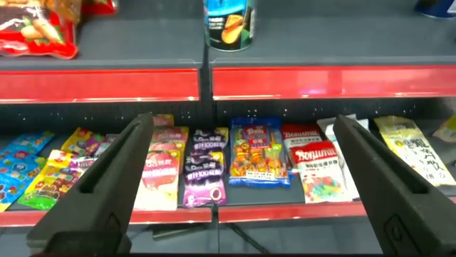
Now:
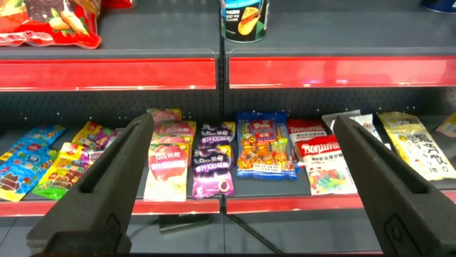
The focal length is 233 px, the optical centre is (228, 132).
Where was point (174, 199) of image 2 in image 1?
[165, 208]
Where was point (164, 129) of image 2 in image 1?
[156, 135]
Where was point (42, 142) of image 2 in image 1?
[30, 149]
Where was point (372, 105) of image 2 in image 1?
[368, 109]
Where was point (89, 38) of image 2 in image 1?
[65, 47]
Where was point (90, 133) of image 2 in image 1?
[80, 140]
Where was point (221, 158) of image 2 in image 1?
[213, 165]
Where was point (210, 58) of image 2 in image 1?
[192, 69]
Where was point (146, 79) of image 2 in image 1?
[126, 90]
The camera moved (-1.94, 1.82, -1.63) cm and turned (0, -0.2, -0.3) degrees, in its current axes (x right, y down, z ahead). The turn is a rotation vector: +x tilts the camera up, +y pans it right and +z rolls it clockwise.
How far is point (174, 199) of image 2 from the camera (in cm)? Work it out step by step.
Same point in image 1: (165, 208)
Lens distortion: small
With the camera's turn undone = (165, 208) rotated by (0, 0.2, 0.3) degrees = (165, 208)
Shift in x = 165 - 174 = -9 px, too small to triangulate
Depth by eye ~ 59.7 cm
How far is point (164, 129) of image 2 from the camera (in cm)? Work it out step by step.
Same point in image 1: (156, 135)
Lens distortion: small
With the camera's turn undone = (156, 135) rotated by (0, 0.2, 0.3) degrees = (157, 135)
Shift in x = 157 - 164 = -7 px, too small to triangulate
Depth by eye ~ 72.2 cm
